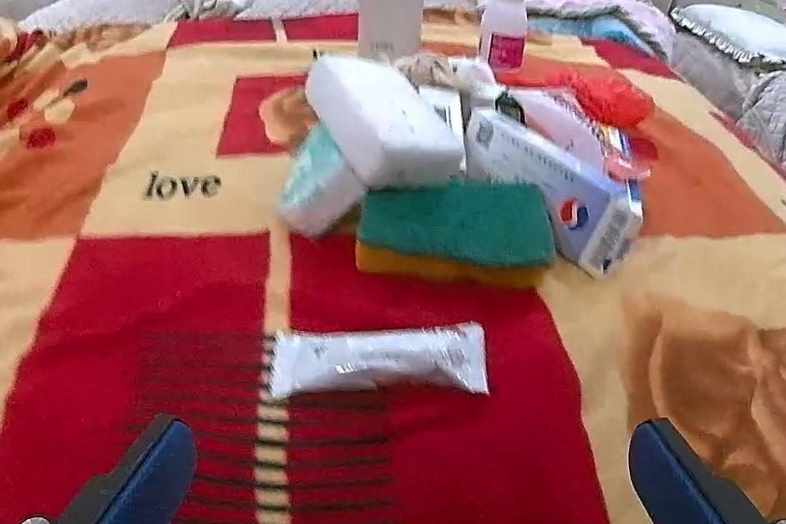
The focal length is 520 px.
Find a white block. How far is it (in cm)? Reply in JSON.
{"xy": [383, 121], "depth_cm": 24.6}
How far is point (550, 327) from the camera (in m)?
0.242
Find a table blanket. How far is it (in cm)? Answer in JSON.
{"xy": [3, 238], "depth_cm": 25.8}
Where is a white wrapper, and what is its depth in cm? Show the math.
Location: (379, 359)
Edges: (270, 364), (485, 358)
Size in pixels = √((485 - 270)² + (364 - 358)²) = 215 px
Physical size ≈ 9.1 cm
Depth = focal length · physical size / size in pixels = 520 · 9.1 / 215 = 22.0 cm
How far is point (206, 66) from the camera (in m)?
0.462
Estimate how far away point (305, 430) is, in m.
0.194
